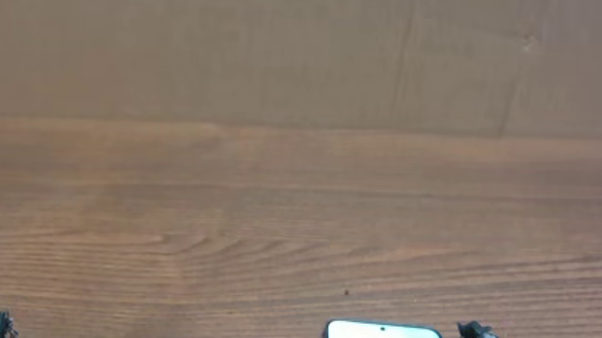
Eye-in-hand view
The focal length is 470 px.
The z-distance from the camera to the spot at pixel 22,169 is 47 cm.
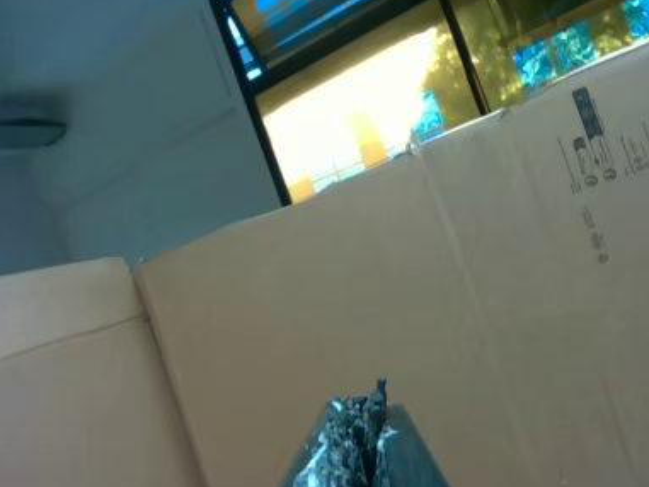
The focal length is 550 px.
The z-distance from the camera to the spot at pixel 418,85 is 284 cm.
